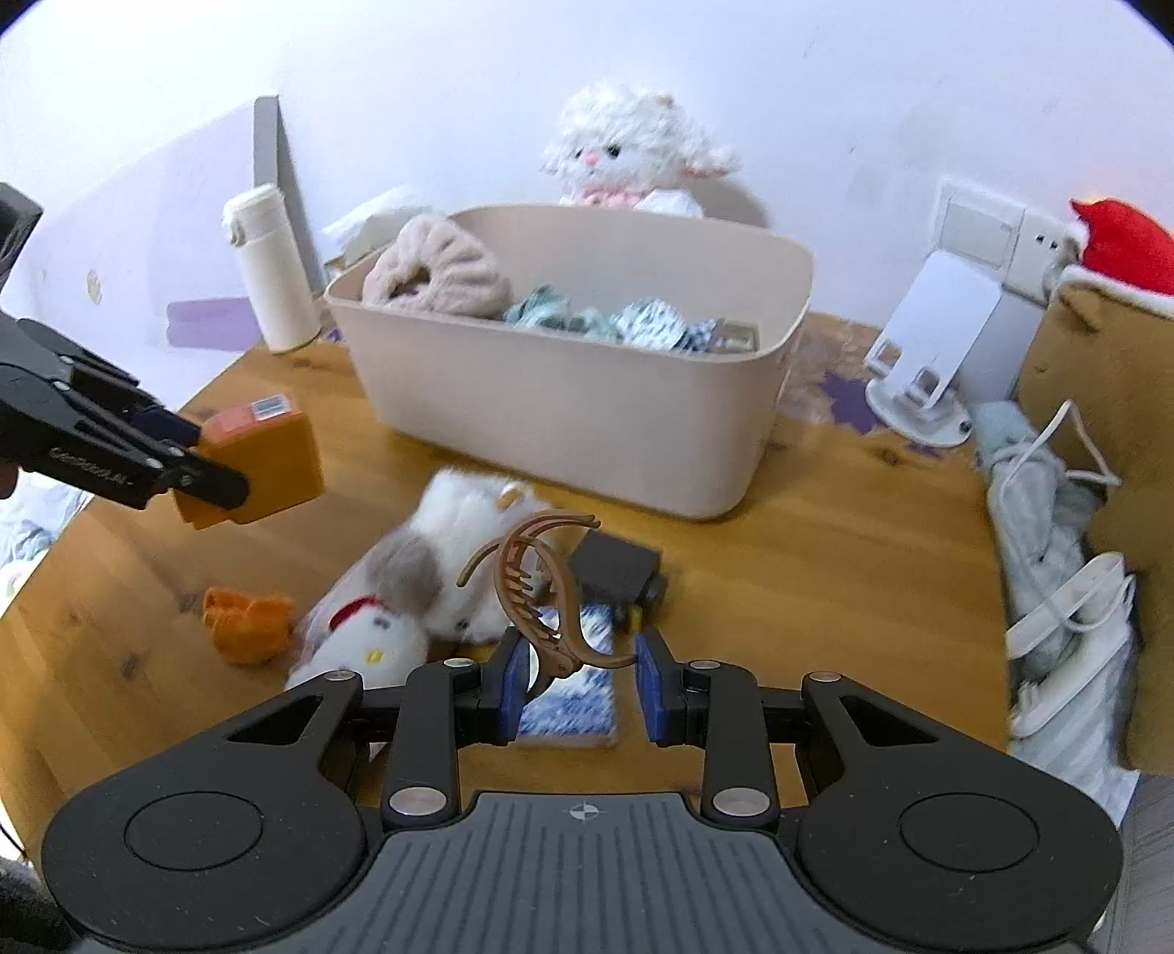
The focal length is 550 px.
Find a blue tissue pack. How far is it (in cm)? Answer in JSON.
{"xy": [573, 698], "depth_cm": 21.9}
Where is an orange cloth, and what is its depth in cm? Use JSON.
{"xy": [246, 624], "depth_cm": 23.8}
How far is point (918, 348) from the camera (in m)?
0.323
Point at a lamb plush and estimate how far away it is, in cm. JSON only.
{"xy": [632, 158], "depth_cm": 36.4}
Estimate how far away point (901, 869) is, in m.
0.039
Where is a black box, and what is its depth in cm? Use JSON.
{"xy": [613, 566], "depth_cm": 24.7}
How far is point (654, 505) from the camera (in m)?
0.299
